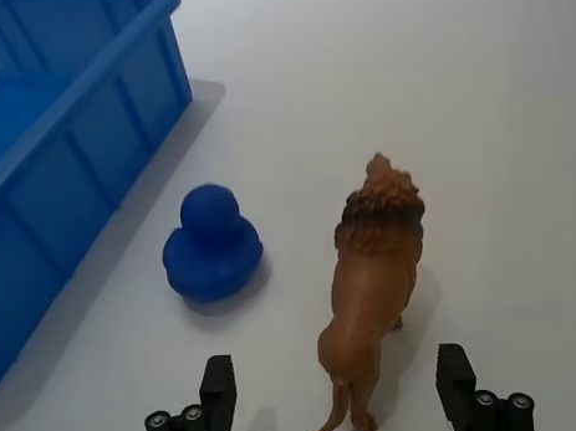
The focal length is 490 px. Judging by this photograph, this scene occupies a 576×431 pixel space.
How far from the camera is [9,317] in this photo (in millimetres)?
218

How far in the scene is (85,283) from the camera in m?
0.251

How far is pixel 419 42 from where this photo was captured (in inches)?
14.43

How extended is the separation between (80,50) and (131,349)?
227 millimetres

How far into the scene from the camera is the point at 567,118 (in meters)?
0.295

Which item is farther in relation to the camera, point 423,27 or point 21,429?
point 423,27

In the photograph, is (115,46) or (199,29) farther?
(199,29)

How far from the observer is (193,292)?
0.223 m

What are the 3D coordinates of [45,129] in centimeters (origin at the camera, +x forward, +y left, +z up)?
(21.8, 10.3, 3.6)

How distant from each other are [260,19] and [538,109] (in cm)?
23.2

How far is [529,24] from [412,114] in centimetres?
14.4

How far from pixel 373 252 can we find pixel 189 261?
89 mm

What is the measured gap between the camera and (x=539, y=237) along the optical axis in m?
0.239

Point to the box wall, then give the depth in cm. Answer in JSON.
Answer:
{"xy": [62, 131], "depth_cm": 22.6}

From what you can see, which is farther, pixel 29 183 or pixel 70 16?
pixel 70 16

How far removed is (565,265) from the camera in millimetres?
226

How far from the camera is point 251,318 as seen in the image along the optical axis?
0.744 feet

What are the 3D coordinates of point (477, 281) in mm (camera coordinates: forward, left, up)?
(226, -90, -31)
